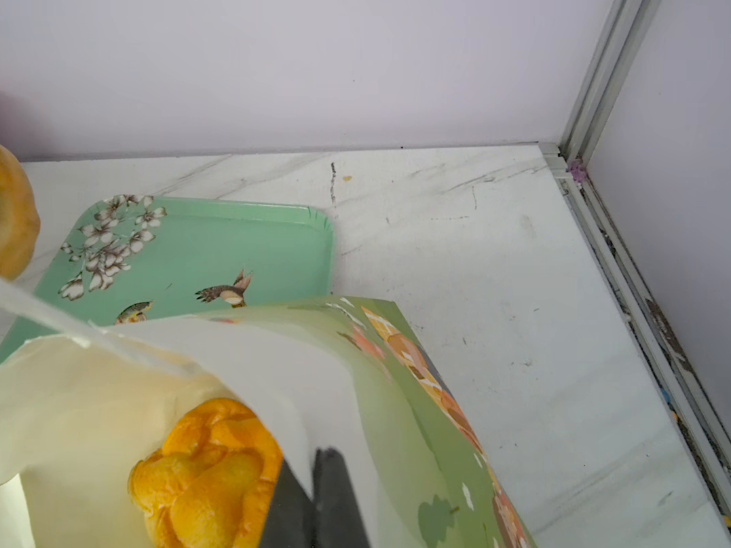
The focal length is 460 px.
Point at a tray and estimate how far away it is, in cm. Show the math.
Pixel: (214, 240)
Endpoints: (48, 268), (333, 234)
Size in pixels = √((333 − 48)² + (268 − 234)²) = 287 px
Physical size ≈ 32.0 cm
Distance = focal length × physical size ÷ size in pixels = 460 × 32.0 ÷ 287 = 51.3 cm
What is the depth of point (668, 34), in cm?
46.8
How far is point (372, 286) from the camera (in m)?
0.479
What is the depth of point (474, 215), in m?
0.535
